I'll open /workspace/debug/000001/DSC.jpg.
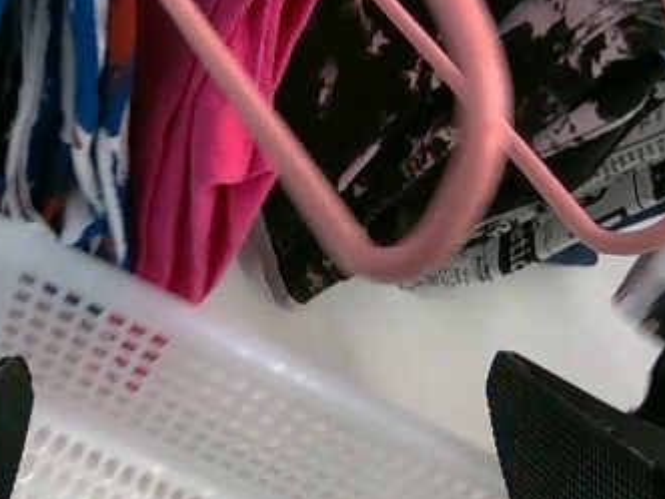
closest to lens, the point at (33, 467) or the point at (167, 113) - the point at (167, 113)
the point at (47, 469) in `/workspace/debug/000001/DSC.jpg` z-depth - 40cm
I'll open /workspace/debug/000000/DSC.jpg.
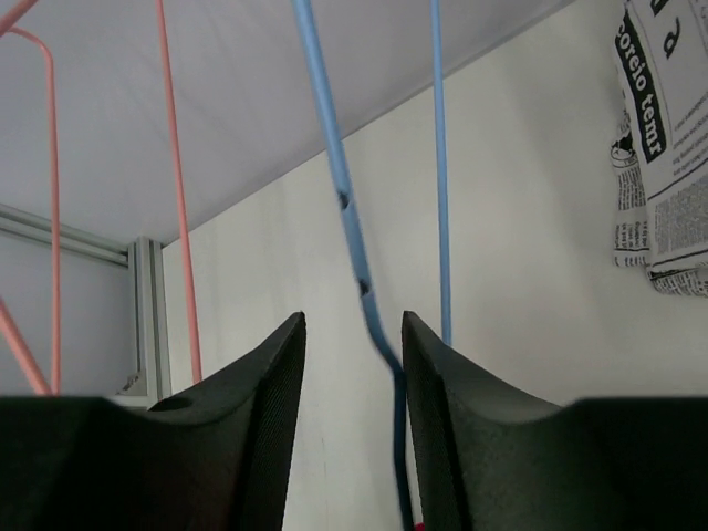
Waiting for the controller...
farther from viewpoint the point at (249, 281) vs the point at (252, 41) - the point at (249, 281)
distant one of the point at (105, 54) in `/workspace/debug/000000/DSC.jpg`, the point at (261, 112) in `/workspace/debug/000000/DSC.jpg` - the point at (261, 112) in `/workspace/debug/000000/DSC.jpg`
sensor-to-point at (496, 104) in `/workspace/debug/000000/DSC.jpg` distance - 49cm
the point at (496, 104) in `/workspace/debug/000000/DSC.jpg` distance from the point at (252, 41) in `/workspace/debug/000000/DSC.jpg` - 28cm
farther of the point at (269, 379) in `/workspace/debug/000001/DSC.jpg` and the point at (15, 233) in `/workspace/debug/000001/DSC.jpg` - the point at (269, 379) in `/workspace/debug/000001/DSC.jpg`
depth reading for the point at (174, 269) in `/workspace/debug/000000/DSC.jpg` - 72cm
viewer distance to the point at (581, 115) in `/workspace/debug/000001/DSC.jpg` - 34cm
